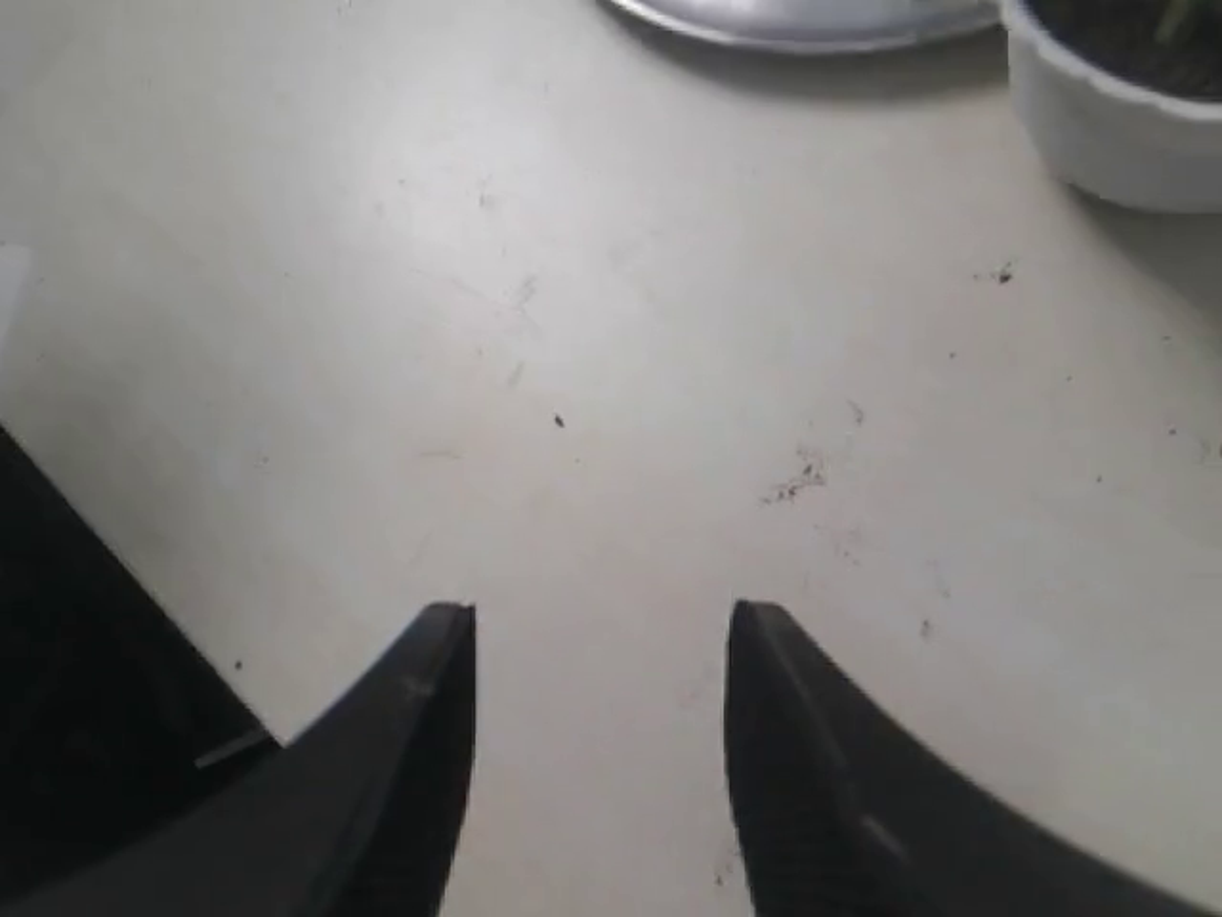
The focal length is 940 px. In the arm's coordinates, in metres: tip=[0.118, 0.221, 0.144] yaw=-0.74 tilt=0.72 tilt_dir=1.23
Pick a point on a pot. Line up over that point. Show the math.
Pot: at (1138, 148)
Going straight down, the gripper lands at: (776, 692)
Offset right in the picture ≈ 0.096 m
Offset up in the picture ≈ 0.122 m
Picture right, in the arm's axes = (cos(yaw), sin(yaw)) = (cos(-0.74), sin(-0.74)) = (0.738, -0.674)
Picture up, in the arm's axes = (-sin(yaw), cos(yaw)) = (0.674, 0.738)
Move = offset right × picture right + offset up × picture up = 0.096 × (0.738, -0.674) + 0.122 × (0.674, 0.738) = (0.153, 0.025) m
Target = tip + move = (0.118, 0.221) + (0.153, 0.025) = (0.271, 0.246) m
Length of the move = √(0.153² + 0.025²) = 0.155 m
Lined up before moving (within 0.02 m)? 0.155 ≥ 0.02, so no
